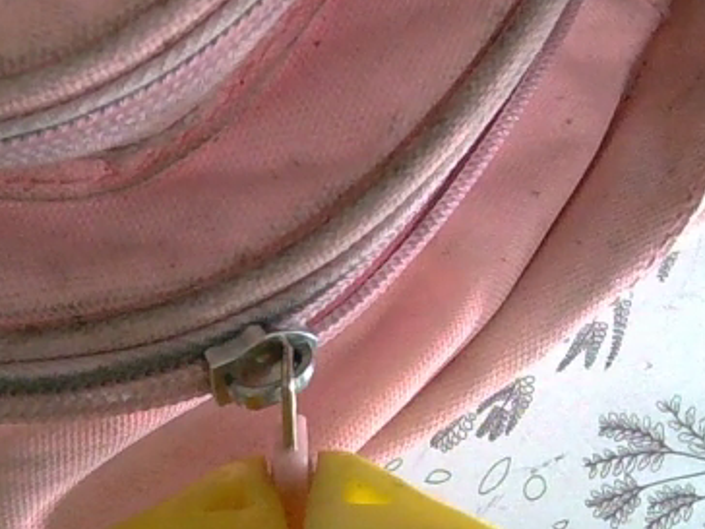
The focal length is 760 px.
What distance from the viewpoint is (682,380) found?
0.209m

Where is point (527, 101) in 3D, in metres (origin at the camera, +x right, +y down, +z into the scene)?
(0.029, -0.028, 0.129)

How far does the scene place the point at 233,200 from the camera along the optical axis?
4.56 inches

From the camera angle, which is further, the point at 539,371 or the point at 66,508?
the point at 539,371

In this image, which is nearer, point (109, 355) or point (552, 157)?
point (109, 355)

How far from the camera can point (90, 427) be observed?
11.4cm

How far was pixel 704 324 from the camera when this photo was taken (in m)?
0.212

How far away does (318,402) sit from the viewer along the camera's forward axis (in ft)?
0.415

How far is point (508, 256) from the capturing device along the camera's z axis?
12.9 cm

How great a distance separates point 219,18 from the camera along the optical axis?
0.357 ft

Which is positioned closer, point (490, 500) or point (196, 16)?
point (196, 16)

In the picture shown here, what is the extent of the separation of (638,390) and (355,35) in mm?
133

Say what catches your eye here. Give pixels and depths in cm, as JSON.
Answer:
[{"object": "metal slider", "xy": [258, 361], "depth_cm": 11.2}]

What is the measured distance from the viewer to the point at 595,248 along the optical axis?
5.04 inches

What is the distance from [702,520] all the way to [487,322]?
0.381 ft

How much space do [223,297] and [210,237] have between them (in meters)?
0.010

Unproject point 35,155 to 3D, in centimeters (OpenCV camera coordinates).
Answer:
(-4.8, -1.6, 10.9)

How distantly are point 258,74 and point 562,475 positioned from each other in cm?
13.4
